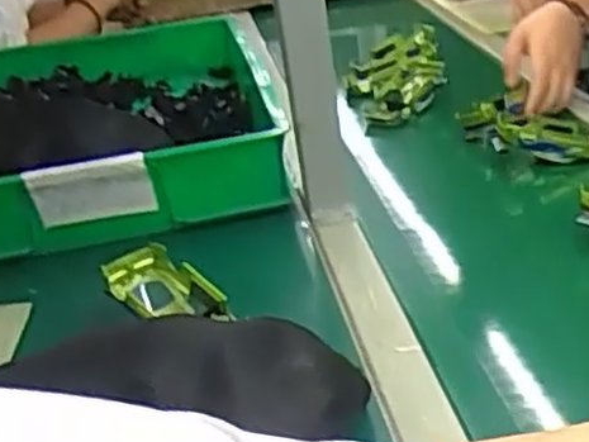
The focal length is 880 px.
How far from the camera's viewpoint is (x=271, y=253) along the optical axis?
0.865m

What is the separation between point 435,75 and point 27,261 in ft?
1.824

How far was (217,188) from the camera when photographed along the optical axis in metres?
0.840

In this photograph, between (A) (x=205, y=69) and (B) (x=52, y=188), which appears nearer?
(B) (x=52, y=188)

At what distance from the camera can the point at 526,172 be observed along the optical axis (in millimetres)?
933

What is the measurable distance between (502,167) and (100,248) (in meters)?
0.434

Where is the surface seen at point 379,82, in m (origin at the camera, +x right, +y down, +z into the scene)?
(0.113, -0.180, 1.169)

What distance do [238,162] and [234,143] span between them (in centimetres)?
2.1

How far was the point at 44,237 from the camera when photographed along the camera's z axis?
825 mm

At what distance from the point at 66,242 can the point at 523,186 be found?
460 mm

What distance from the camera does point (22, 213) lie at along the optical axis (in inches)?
32.14

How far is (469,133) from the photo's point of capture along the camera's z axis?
100.2 cm

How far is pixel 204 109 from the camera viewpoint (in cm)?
107.8

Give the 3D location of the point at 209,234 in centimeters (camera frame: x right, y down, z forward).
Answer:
(-7.8, 1.5, 86.1)

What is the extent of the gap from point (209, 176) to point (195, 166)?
0.017m

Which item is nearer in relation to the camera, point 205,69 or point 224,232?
point 224,232

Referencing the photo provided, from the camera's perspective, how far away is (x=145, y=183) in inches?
32.12

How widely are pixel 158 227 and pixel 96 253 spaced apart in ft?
0.195

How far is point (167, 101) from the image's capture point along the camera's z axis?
1067mm

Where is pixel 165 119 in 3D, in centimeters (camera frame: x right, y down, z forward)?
(-14.2, -11.3, 105.3)
